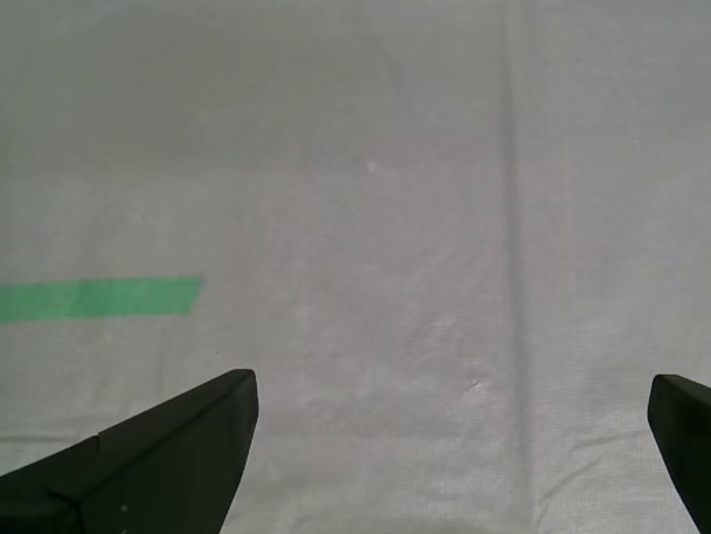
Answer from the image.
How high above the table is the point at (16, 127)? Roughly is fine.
Measured up from the table, the point at (16, 127) is at 0 cm.
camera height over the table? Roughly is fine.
The lens's height over the table is 27 cm.
